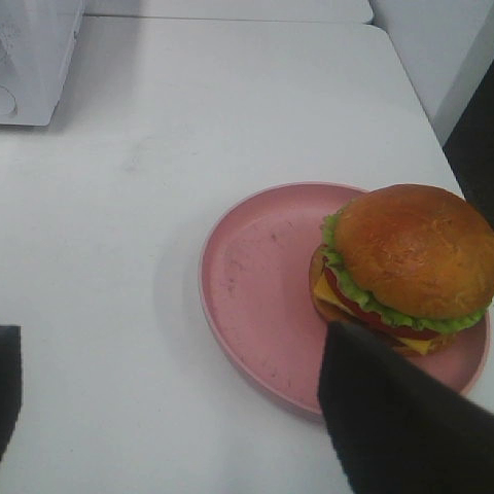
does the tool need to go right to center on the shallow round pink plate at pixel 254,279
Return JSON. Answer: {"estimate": true}
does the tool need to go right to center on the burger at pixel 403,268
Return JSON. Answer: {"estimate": true}
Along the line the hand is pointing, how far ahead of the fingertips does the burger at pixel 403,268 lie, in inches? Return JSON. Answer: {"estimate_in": 6.9}
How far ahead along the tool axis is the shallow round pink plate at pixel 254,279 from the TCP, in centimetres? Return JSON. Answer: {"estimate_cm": 26.3}
